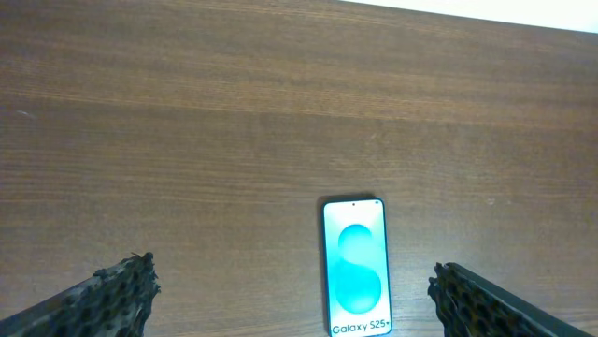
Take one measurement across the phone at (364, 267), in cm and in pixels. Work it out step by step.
Physical size ≈ 7.4 cm
Edges: (326, 270), (387, 266)
Apparent size = √((387 − 326)² + (270 − 266)²) = 61 px
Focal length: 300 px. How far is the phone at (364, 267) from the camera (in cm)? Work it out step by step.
Depth = focal length × physical size / apparent size = 300 × 7.4 / 61 = 36.4 cm
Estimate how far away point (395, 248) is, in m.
0.370
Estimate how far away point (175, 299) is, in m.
0.321
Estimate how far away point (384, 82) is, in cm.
38.2
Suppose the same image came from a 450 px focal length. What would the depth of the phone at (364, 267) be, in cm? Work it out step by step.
Depth = focal length × physical size / apparent size = 450 × 7.4 / 61 = 54.6 cm
